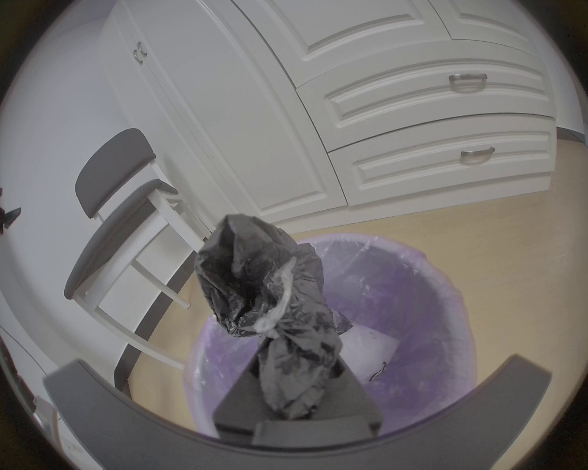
Determine the distance from pixel column 177, row 264 to pixel column 314, row 126.
1: 49.7 cm 2: 106.6 cm
2
Tell me the distance from the viewpoint to pixel column 197, row 369.
1: 16.7 cm 2: 11.2 cm
2
Depth-wise, which is further back, pixel column 190, row 341 or pixel column 177, row 264?
1: pixel column 190, row 341 2: pixel column 177, row 264
2
